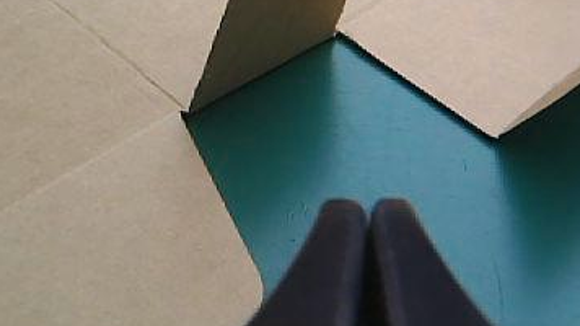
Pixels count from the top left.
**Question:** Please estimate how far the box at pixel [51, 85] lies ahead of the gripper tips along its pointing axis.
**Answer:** roughly 22 cm

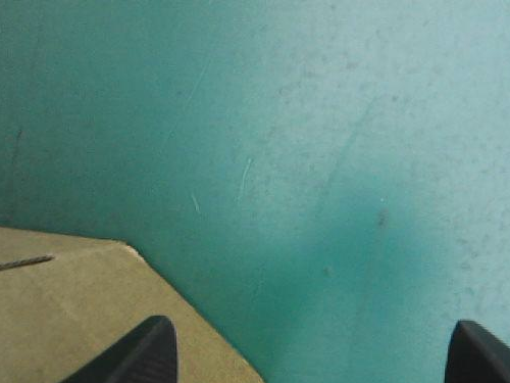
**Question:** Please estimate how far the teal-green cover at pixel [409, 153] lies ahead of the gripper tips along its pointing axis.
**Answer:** roughly 13 cm

